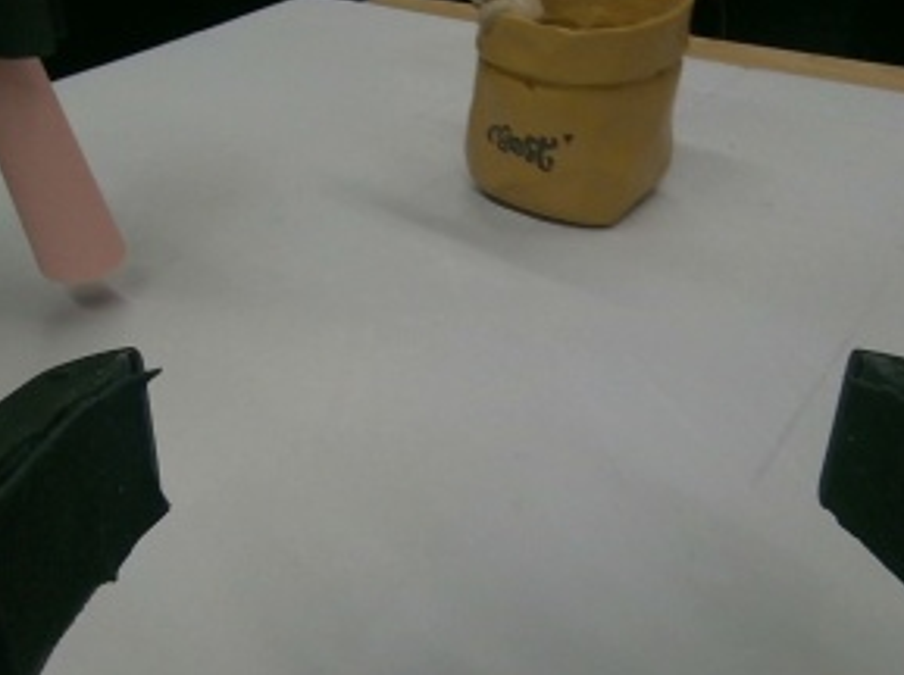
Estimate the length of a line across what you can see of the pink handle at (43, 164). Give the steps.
Physical size ≈ 2.6 cm
Opposite edges: (4, 180), (79, 150)
Apparent size = √((79 − 4)² + (180 − 150)²) = 81 px
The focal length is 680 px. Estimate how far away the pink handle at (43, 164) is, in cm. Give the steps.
Depth = focal length × physical size ÷ apparent size = 680 × 2.6 ÷ 81 = 21.8 cm
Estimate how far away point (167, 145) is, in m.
0.371
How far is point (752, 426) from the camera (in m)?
0.189
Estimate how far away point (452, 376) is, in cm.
21.5
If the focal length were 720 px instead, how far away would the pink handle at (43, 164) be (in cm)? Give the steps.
Depth = focal length × physical size ÷ apparent size = 720 × 2.6 ÷ 81 = 23.1 cm
